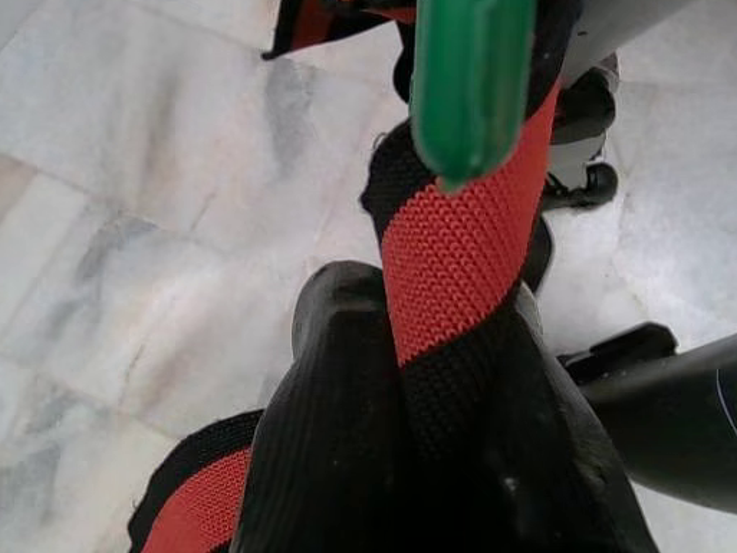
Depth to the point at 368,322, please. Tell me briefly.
Maybe 67 mm.
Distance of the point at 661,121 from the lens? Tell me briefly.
Looks like 770 mm.
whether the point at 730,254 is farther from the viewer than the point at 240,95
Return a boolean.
False
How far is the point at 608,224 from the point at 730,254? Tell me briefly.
Somewhere around 154 mm.
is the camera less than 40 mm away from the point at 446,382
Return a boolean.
False
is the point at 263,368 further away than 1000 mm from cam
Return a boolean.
False
